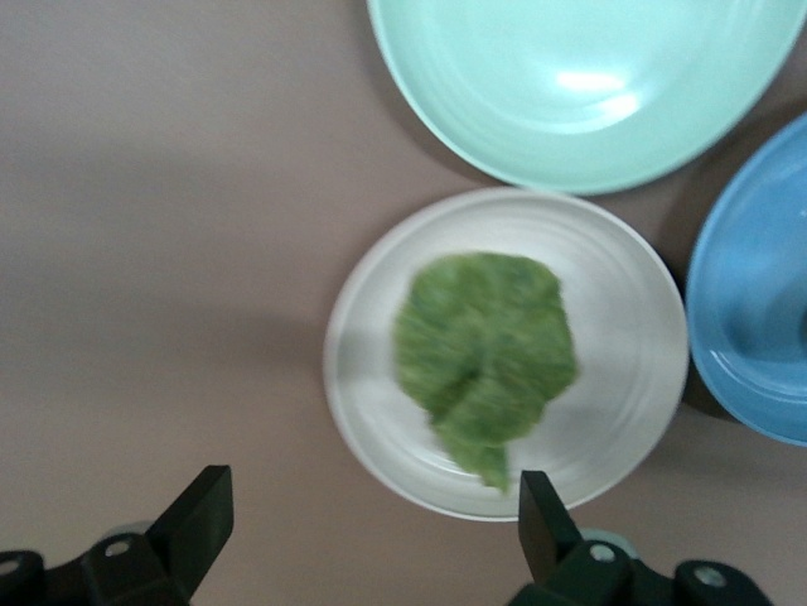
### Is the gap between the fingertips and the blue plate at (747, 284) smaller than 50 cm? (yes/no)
yes

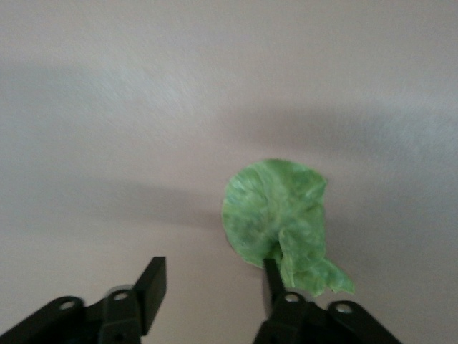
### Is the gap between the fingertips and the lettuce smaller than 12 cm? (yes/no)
yes

